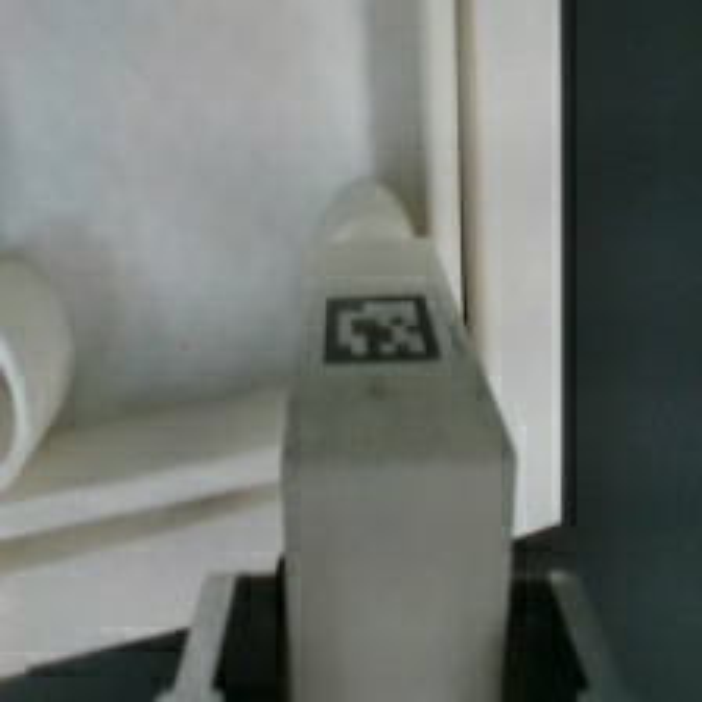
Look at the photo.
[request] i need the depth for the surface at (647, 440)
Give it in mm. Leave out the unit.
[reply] 176
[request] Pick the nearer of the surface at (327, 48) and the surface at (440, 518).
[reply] surface at (440, 518)
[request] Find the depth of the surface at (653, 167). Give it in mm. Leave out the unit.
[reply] 157
